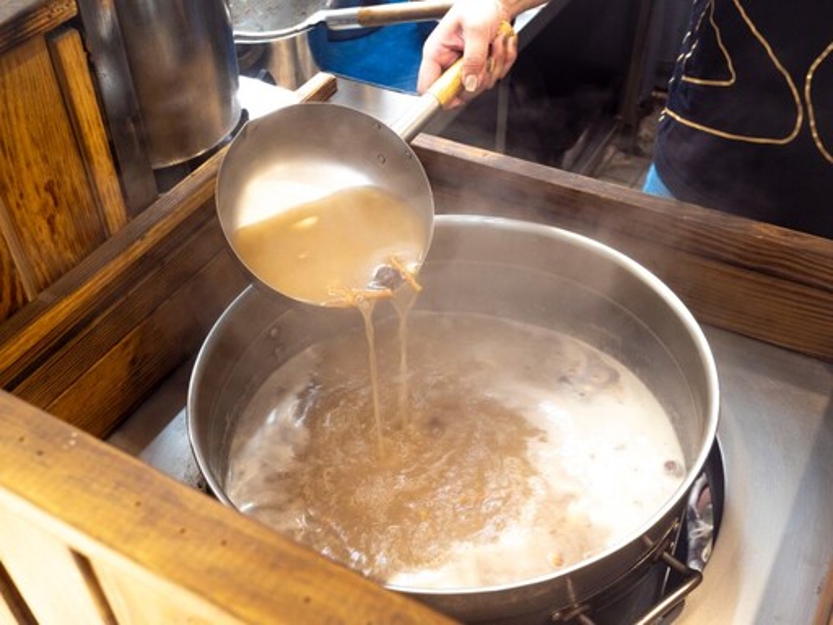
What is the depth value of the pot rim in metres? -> 1.19 m
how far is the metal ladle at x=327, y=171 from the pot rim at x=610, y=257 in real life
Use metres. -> 0.28 m
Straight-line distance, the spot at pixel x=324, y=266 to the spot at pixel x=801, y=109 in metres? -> 0.49 m
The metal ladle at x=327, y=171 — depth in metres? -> 1.22 m
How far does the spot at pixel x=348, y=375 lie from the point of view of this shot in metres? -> 1.31 m
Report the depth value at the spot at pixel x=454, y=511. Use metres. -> 1.16 m
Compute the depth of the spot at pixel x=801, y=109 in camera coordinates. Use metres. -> 1.24 m
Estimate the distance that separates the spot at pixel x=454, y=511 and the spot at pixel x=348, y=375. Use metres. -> 0.22 m
